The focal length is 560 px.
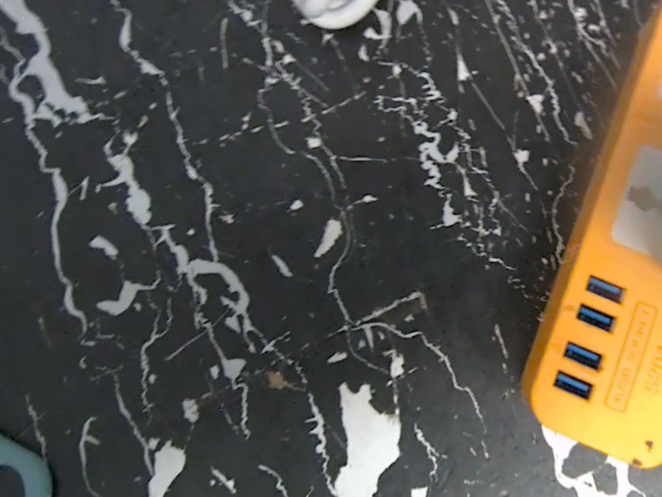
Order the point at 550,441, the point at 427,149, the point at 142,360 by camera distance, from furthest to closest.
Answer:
the point at 142,360
the point at 427,149
the point at 550,441

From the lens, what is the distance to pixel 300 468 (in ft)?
0.704

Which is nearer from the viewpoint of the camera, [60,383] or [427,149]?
[427,149]

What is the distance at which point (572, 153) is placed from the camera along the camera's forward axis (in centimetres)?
19.8

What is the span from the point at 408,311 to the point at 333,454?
0.055 m

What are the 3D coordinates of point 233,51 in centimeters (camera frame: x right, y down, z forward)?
(-3.5, -7.3, 23.6)

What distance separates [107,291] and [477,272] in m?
0.138

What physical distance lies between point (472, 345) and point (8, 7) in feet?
0.727

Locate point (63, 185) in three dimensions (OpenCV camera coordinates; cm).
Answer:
(-9.6, -2.3, 24.7)

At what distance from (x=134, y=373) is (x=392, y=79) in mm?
141

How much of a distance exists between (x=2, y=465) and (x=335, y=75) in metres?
0.180

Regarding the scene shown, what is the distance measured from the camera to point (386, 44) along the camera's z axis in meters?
0.221

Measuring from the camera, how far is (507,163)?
204mm

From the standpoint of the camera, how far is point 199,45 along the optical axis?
0.786ft

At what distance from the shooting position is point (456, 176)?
0.209m

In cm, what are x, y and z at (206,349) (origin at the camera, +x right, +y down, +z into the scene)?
(-4.2, 3.5, 22.7)

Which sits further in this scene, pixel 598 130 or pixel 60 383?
pixel 60 383

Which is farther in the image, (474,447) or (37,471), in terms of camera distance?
(37,471)

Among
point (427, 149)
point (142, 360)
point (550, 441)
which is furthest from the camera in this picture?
point (142, 360)

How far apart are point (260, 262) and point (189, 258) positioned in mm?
27

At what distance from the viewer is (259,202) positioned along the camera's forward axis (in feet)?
0.746

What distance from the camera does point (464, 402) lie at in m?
0.201

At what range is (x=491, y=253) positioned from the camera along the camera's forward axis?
0.666 ft
